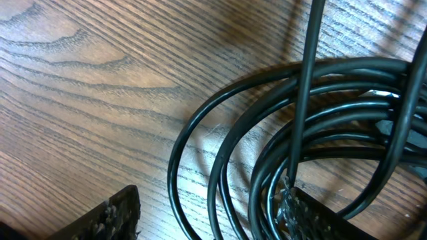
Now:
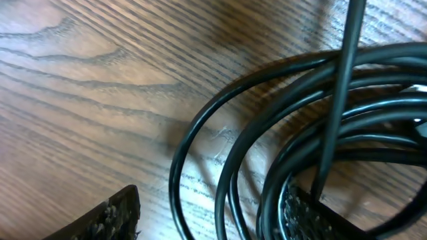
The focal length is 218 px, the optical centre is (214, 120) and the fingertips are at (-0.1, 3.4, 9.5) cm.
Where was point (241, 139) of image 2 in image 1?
[229, 136]
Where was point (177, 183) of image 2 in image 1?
[175, 177]
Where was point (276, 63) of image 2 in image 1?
[262, 71]
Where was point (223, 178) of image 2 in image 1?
[214, 172]
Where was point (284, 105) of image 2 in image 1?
[263, 108]
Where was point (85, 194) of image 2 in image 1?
[94, 185]
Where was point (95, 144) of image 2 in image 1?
[103, 139]
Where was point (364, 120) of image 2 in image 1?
[331, 120]
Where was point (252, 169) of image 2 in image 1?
[242, 161]
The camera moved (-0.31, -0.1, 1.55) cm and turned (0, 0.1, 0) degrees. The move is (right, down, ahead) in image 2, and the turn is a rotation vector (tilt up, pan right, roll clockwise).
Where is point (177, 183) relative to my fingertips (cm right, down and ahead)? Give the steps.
Match in image 1: (175, 177)
Lens distortion: small
Corrected for the turn = (175, 177) rotated by (0, -0.1, 0) degrees = (175, 177)
Shift in y = 177 - 183 = -6 px, too small to triangulate
Depth by eye ≈ 11.4 cm
Right of the camera = (x - centre x) * depth / focal length = (177 - 214) * 11.4 / 218 = -1.9 cm
Down from the camera = (y - centre y) * depth / focal length = (183 - 120) * 11.4 / 218 = 3.3 cm
From the fingertips = (right, down, depth) - fingertips = (-1.9, 3.3, 11.4) - (-0.1, 3.4, 9.5) = (-1.8, -0.1, 1.9) cm
Between the fingers? no
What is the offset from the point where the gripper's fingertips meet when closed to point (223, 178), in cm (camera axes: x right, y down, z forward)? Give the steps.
Match in image 1: (214, 172)
Lens distortion: small
Corrected for the turn = (214, 172) rotated by (0, -0.1, 0) degrees = (214, 172)
Shift in x = 214 - 223 = -9 px, too small to triangulate
Depth by eye ≈ 10.0 cm
Right of the camera = (x - centre x) * depth / focal length = (223 - 214) * 10.0 / 218 = 0.4 cm
Down from the camera = (y - centre y) * depth / focal length = (178 - 120) * 10.0 / 218 = 2.7 cm
From the fingertips = (right, down, depth) - fingertips = (0.4, 2.7, 10.0) - (-0.1, 3.4, 9.5) = (0.5, -0.7, 0.5) cm
Between the fingers? maybe
